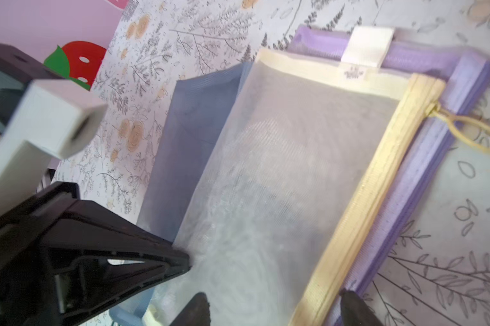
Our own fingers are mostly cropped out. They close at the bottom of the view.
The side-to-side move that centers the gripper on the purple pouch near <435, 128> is 7.5cm to the right.
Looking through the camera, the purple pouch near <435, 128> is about 10.0cm away.
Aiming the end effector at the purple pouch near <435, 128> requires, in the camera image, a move up.
